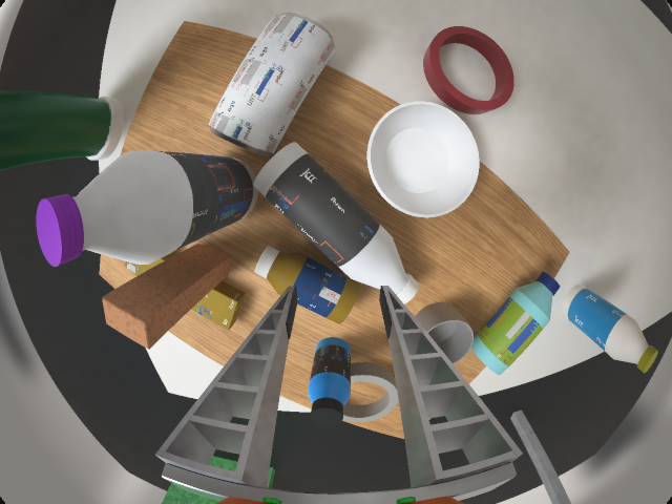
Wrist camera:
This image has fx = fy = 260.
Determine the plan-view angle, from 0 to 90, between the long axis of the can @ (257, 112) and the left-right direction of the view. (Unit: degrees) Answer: 61
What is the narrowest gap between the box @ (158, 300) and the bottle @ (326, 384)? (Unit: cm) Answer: 13.2
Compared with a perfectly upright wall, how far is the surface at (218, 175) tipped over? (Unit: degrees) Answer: 0
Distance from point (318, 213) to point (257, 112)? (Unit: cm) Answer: 9.3
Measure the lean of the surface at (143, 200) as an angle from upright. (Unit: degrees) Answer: 28
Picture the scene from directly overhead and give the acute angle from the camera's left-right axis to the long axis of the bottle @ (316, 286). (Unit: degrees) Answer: 28
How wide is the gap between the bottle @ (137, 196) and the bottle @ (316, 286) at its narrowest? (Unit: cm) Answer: 3.8
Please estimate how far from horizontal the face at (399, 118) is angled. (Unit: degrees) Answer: 60
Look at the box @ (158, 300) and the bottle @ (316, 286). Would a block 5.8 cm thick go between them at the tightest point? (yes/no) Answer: No.
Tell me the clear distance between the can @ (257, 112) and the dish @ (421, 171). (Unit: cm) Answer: 6.6
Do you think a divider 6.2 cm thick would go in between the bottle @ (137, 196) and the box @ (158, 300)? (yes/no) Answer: No.
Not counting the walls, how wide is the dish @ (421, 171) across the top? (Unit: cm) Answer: 9.8
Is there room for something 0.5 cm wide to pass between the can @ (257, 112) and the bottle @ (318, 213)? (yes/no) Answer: Yes.
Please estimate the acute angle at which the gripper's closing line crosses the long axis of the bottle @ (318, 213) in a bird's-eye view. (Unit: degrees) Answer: 45
